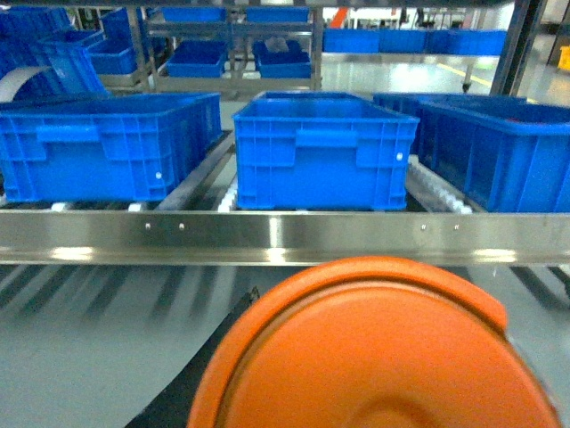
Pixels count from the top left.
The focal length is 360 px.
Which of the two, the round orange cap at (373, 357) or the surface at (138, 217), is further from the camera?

the surface at (138, 217)

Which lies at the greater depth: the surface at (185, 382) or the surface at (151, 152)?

the surface at (151, 152)

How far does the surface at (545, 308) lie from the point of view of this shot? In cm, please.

95.1 cm

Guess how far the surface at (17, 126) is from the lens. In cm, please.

61.9 cm

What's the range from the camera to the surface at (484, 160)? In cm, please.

67.0 cm

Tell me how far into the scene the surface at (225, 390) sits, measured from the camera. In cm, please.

7.6 cm

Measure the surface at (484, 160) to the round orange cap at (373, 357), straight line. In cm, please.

70.4 cm

